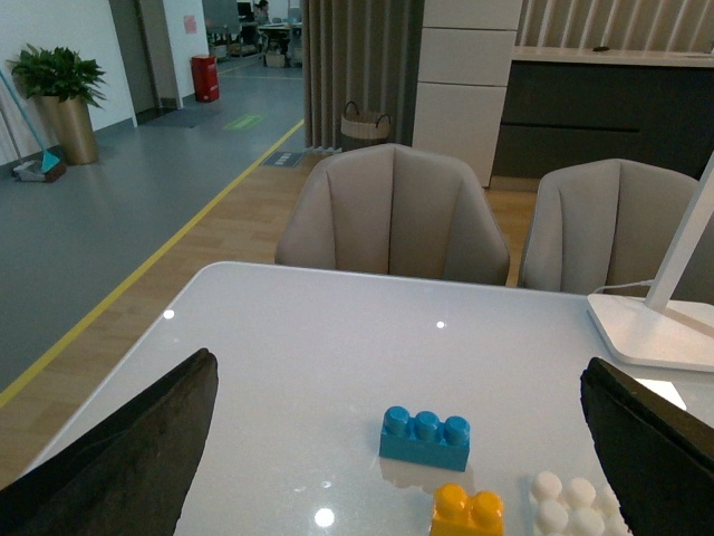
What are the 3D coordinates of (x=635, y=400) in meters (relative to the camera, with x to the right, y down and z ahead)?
(0.052, 0.024, 0.083)

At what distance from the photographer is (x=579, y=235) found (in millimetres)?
884

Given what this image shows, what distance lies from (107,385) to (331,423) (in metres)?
0.305

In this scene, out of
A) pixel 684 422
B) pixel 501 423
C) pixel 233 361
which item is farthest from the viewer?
pixel 233 361

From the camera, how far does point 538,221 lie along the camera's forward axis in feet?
2.916

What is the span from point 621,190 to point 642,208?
0.164 ft

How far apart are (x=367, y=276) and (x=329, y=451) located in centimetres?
41.2

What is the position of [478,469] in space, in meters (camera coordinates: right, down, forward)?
(0.134, 0.214, 0.486)

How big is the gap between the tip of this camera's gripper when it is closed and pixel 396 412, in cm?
39.3

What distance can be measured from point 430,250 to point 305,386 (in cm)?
43.5

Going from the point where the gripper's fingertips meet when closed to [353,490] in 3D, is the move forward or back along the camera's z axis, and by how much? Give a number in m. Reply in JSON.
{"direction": "forward", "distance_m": 0.363}

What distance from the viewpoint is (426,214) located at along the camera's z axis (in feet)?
2.919

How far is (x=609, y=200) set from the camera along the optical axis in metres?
0.865

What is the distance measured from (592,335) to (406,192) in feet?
1.376

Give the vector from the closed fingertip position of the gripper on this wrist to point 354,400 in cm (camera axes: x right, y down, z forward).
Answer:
(-1.2, 14.1, 47.4)

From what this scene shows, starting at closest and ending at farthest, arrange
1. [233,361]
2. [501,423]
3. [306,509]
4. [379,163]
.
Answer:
[306,509] → [501,423] → [233,361] → [379,163]

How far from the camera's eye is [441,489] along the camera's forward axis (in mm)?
401

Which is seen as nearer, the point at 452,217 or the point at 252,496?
the point at 252,496

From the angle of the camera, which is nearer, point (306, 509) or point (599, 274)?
point (306, 509)

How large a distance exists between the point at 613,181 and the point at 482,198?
256 millimetres

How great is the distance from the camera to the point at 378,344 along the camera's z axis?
680 millimetres

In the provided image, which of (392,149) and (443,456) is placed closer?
(443,456)

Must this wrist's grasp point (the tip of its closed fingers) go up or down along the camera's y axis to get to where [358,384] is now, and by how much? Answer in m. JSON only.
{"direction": "down", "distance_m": 0.128}

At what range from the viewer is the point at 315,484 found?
471 mm

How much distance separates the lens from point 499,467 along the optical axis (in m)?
0.488

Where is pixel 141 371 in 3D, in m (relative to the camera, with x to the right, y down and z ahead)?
(-0.298, 0.134, 0.614)

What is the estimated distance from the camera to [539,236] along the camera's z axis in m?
0.884
